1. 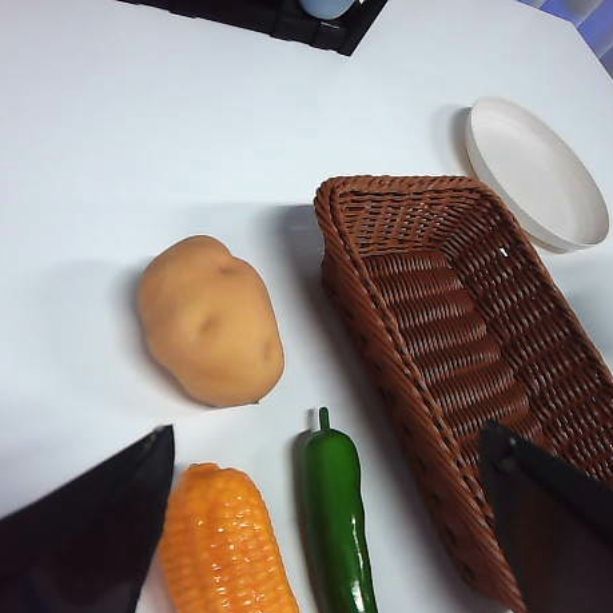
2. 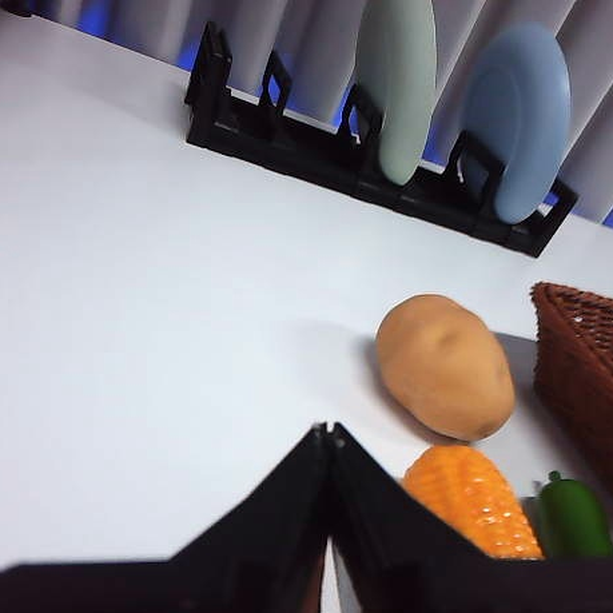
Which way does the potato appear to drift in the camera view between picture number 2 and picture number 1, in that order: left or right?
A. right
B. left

B. left

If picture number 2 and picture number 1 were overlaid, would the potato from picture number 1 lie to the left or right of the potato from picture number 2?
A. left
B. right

A. left

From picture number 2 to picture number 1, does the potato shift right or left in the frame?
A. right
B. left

B. left

